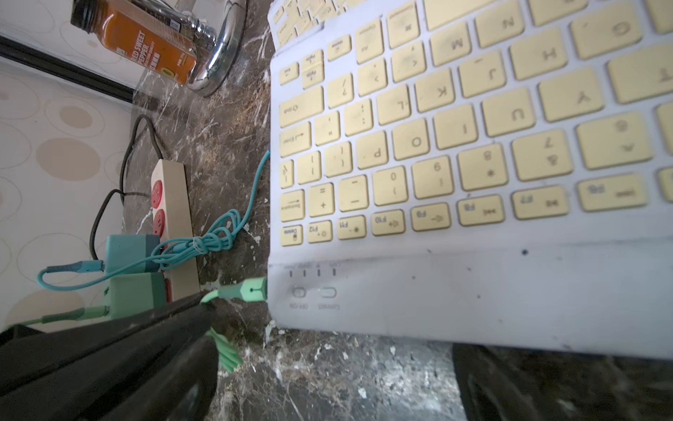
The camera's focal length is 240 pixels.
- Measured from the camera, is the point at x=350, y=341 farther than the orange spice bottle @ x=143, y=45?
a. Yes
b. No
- b
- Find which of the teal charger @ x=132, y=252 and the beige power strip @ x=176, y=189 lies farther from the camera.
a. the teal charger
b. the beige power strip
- b
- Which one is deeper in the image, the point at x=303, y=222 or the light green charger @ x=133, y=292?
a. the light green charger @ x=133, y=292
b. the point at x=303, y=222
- a
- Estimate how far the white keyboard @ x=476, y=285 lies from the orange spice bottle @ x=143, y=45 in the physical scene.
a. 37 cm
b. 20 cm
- a
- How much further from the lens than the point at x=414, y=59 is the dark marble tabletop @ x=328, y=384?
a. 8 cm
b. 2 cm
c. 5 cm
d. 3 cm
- c
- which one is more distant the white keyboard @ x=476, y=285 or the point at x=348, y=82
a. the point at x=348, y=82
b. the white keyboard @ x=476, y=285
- a
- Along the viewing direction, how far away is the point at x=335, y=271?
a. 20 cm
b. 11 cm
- b
